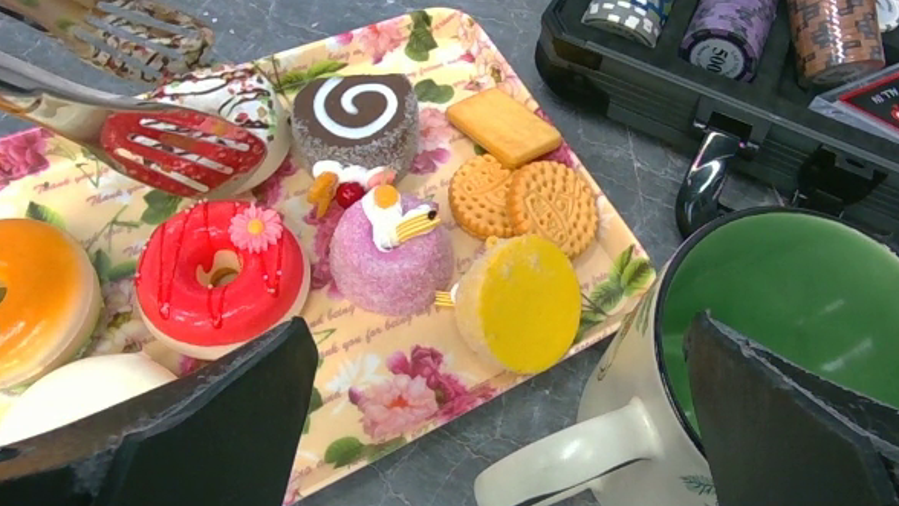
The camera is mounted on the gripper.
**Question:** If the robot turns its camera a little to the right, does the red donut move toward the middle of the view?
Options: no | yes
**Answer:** no

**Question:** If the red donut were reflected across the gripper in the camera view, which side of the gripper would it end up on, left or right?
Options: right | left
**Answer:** right

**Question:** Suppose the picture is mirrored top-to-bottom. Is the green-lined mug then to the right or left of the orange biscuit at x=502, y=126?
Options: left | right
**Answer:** right

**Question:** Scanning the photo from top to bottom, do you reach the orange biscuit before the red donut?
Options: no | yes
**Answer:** yes

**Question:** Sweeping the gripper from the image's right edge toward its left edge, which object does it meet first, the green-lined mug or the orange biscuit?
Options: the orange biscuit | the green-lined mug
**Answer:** the green-lined mug

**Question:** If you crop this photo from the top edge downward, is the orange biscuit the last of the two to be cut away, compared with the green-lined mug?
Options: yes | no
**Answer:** no

